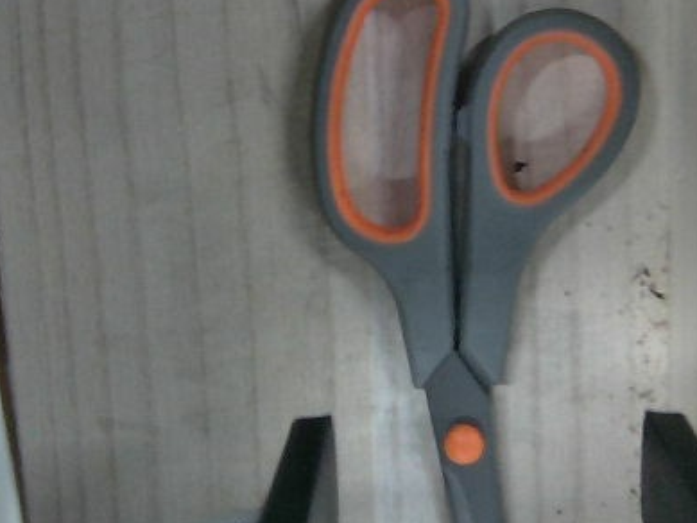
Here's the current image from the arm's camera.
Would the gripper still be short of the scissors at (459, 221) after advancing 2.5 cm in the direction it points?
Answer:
yes
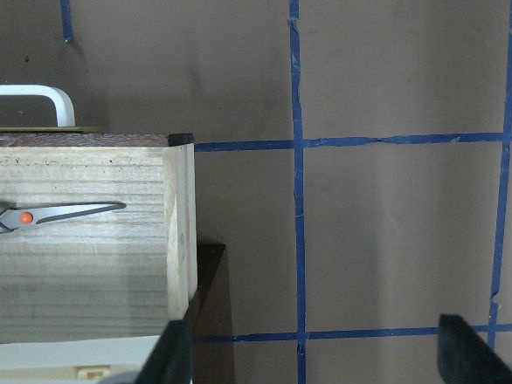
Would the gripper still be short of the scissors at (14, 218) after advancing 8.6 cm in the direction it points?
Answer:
yes
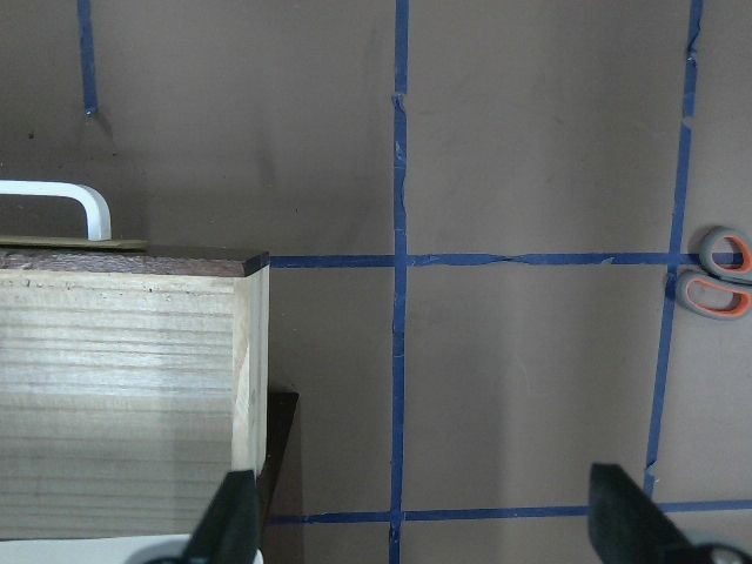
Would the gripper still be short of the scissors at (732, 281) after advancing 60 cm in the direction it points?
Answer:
no
